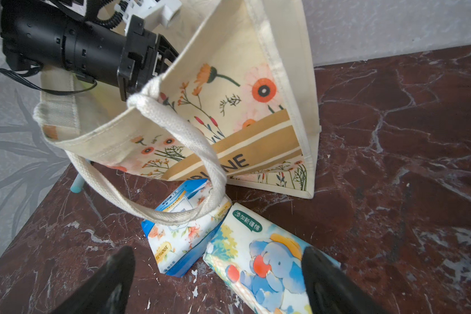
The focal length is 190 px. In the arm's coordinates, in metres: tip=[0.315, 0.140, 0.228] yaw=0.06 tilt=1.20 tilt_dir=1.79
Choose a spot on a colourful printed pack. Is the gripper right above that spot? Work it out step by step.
Colourful printed pack: pixel (253, 253)
Spot straight below the gripper: (272, 291)
Error right in the image ≈ -0.017 m
Error up in the image ≈ 0.036 m
Image right, in the arm's axes = (cos(yaw), sin(yaw)) = (cos(0.06), sin(0.06)) = (0.998, 0.060)
Image up, in the arm's axes = (-sin(yaw), cos(yaw)) = (-0.060, 0.998)
Move = error right × image right + error up × image up = -0.017 × (0.998, 0.060) + 0.036 × (-0.060, 0.998) = (-0.019, 0.035) m
Goal = tip + move = (0.315, 0.140) + (-0.019, 0.035) = (0.296, 0.175) m
Distance to move = √((-0.019)² + 0.035²) = 0.040 m
Lined up (within 0.02 m)? 0.040 ≥ 0.02, so no
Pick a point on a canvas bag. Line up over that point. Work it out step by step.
Canvas bag: pixel (236, 89)
Spot straight below the gripper: (272, 291)
Error right in the image ≈ 0.016 m (measured parallel to the ground, though from here the point appears left of the landing spot)
Error up in the image ≈ 0.132 m
Image right, in the arm's axes = (cos(yaw), sin(yaw)) = (cos(0.06), sin(0.06)) = (0.998, 0.060)
Image up, in the arm's axes = (-sin(yaw), cos(yaw)) = (-0.060, 0.998)
Move = error right × image right + error up × image up = 0.016 × (0.998, 0.060) + 0.132 × (-0.060, 0.998) = (0.008, 0.133) m
Goal = tip + move = (0.315, 0.140) + (0.008, 0.133) = (0.323, 0.273) m
Distance to move = √(0.008² + 0.133²) = 0.133 m
Lined up before moving (within 0.02 m)? 0.133 ≥ 0.02, so no
